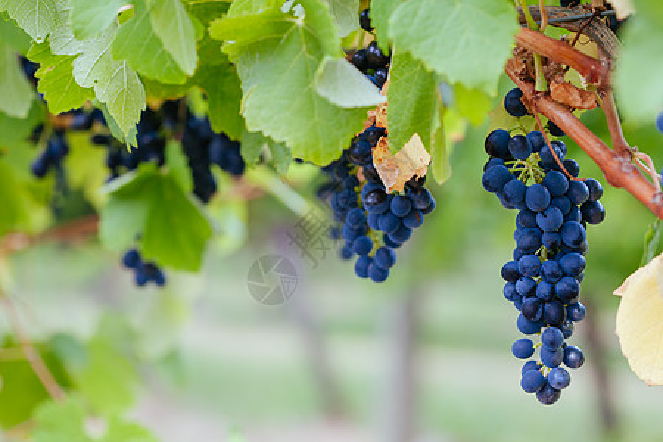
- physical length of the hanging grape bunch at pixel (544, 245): 189 millimetres
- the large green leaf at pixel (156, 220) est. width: 106 millimetres
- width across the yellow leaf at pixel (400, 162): 34 millimetres
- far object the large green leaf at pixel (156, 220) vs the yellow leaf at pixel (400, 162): The large green leaf
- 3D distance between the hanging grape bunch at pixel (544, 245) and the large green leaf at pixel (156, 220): 486 millimetres
